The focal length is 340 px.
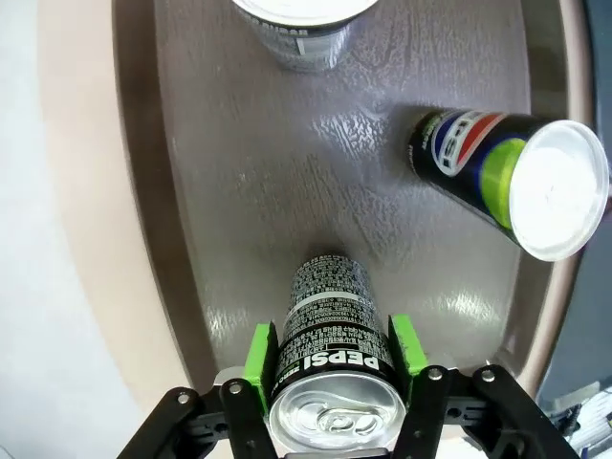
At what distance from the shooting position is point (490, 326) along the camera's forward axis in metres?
0.267

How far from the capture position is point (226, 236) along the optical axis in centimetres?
22.8

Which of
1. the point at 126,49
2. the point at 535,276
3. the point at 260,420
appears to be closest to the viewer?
the point at 260,420

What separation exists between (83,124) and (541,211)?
0.875 feet

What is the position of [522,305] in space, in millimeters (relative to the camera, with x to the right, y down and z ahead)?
(177, 49, 252)

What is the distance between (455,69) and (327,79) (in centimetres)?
8.3

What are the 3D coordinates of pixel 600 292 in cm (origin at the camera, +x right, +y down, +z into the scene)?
(29.0, 4.6, 26.1)

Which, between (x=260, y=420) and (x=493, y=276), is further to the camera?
(x=493, y=276)

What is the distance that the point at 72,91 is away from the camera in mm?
183

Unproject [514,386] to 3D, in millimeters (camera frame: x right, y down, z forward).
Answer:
(61, 42, 86)

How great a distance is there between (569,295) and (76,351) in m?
0.475

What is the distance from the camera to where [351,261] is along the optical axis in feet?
0.715

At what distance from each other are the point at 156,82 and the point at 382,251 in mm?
189

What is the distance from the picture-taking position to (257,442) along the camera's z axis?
76mm

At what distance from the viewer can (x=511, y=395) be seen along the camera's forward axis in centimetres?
8.3

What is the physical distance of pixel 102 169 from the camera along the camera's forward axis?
207 mm

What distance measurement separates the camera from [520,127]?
0.335 feet

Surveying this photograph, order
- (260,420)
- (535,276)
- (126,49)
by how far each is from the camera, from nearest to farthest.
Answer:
1. (260,420)
2. (126,49)
3. (535,276)

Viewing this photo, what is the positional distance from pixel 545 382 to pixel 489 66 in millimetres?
328

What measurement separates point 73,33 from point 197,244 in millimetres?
183

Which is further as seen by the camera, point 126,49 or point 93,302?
point 93,302

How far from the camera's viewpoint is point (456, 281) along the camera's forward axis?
0.813 feet
